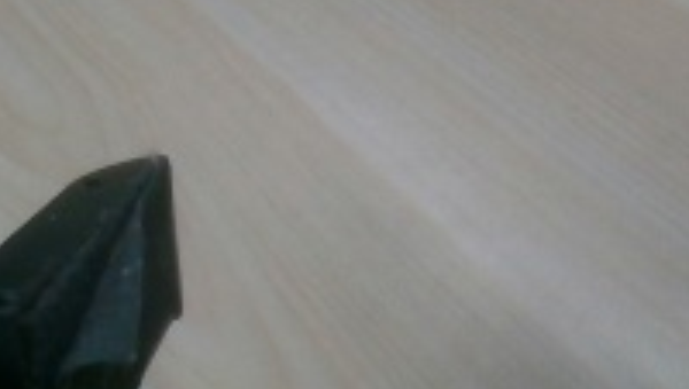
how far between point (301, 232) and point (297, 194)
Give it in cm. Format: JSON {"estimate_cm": 0.9}
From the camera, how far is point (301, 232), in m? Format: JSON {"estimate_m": 0.163}
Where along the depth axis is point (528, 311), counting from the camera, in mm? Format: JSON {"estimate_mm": 146}
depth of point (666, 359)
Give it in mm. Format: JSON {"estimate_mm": 136}
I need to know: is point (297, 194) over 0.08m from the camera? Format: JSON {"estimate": true}
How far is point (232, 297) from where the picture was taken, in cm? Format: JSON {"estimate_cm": 15.9}
